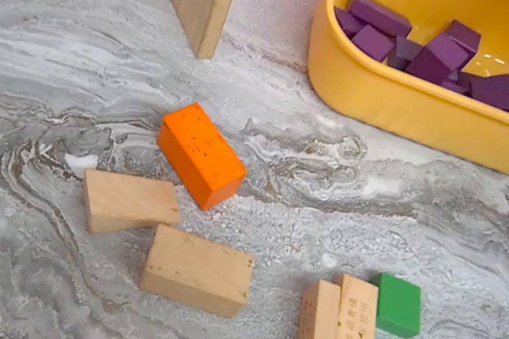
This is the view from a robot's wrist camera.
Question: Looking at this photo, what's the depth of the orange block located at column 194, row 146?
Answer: approx. 0.308 m

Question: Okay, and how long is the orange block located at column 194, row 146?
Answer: approx. 0.064 m

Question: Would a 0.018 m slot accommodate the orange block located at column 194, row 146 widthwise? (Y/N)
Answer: N

